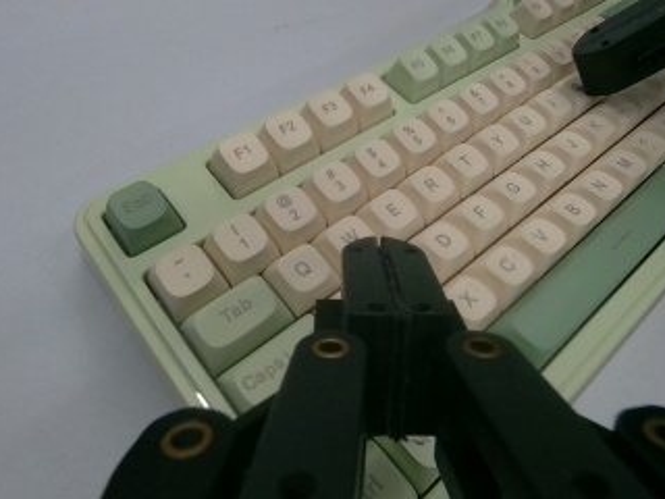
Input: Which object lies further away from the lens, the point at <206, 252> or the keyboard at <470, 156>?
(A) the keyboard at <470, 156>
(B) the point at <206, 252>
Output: A
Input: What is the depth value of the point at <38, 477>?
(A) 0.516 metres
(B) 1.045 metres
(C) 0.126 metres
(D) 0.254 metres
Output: C
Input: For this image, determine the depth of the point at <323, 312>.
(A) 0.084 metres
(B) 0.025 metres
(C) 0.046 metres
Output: A
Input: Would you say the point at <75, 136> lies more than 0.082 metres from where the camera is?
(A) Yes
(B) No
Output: A
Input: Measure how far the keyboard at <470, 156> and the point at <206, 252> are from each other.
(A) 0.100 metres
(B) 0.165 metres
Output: A
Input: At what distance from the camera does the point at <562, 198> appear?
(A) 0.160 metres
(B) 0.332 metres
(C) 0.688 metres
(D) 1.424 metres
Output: A
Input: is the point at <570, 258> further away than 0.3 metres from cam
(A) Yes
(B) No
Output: B
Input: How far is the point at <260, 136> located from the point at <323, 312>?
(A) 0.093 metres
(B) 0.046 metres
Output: A
